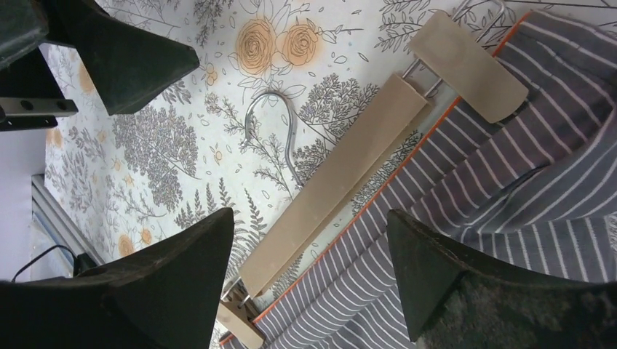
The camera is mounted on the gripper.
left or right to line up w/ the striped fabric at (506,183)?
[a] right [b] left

a

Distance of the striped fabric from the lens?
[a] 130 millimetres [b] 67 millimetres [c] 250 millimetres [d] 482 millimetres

a

